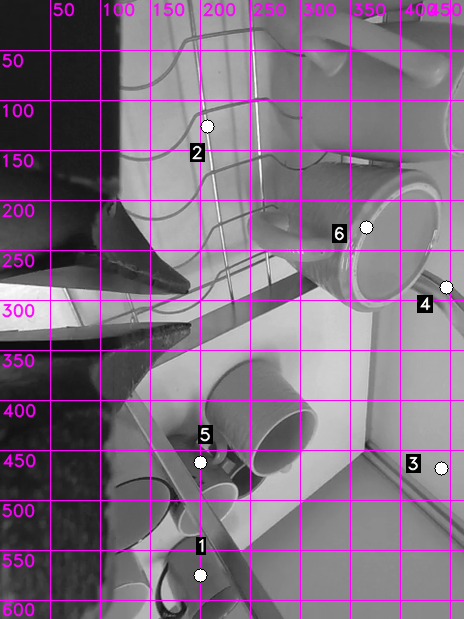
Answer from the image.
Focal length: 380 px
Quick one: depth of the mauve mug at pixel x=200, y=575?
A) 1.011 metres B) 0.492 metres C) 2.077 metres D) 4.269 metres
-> B)
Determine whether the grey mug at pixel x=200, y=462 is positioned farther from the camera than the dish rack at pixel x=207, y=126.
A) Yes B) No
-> A)
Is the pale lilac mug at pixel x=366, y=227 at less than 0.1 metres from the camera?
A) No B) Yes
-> A)
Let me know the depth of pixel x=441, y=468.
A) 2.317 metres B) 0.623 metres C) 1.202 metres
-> B)
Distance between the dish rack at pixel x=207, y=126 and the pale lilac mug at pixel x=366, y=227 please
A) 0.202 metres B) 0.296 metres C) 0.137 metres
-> C)
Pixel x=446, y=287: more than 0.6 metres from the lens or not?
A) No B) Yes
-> A)
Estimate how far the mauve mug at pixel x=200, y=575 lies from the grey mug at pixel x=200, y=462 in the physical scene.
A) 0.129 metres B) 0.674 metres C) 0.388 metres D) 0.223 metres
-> D)
